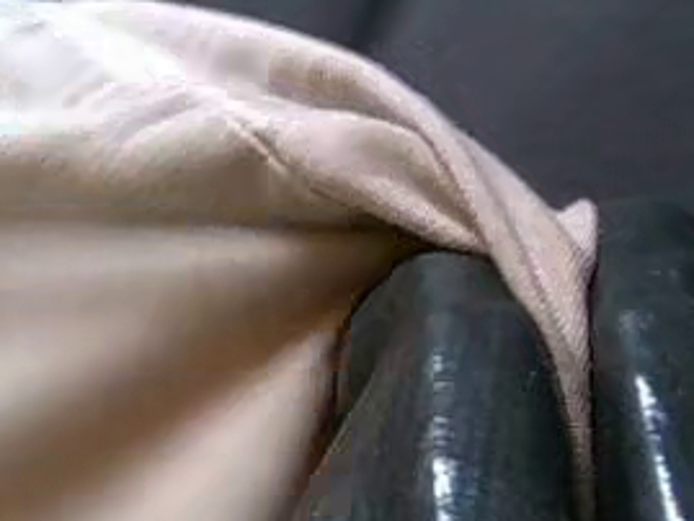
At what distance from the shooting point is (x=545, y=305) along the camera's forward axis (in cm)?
7.2

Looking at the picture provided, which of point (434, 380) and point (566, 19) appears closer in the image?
point (434, 380)

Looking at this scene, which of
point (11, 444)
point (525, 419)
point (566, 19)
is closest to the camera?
point (525, 419)

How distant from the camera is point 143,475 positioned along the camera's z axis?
0.095m

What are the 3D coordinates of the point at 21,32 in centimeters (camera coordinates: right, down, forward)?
(-3.2, -2.2, 10.4)

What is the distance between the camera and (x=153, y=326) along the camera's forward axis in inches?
3.78

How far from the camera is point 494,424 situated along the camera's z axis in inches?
2.38

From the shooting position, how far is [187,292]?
0.313ft

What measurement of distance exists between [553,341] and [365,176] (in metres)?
0.024

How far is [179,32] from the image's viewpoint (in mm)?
101

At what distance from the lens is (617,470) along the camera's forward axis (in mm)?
60

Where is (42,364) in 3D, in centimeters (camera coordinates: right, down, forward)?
(-2.8, 0.9, 9.7)

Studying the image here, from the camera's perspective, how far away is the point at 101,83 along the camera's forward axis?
3.90 inches

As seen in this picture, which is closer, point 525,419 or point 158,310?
point 525,419

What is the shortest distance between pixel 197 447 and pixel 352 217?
0.025 metres

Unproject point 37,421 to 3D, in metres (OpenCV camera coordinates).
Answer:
(-0.028, 0.014, 0.096)

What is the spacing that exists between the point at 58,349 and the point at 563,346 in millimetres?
50

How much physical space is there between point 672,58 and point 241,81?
5.52 inches

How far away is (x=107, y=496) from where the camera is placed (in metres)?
0.095

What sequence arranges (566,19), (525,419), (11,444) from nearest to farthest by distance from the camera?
(525,419)
(11,444)
(566,19)

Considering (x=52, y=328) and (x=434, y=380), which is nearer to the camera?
(x=434, y=380)
